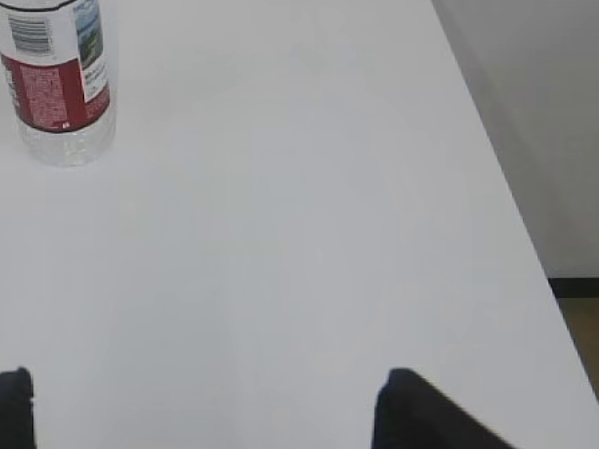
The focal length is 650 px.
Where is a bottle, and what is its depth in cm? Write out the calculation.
Pixel: (51, 64)
Edge pixels: (3, 66), (104, 48)
Size in the image = sqrt((104 - 3)**2 + (66 - 48)**2) = 103 px
True size ~ 5.9 cm
Depth = focal length * true size / size in the image = 650 * 5.9 / 103 = 37.2 cm
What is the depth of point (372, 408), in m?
0.35
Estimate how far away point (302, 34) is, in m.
0.53
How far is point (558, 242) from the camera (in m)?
1.08
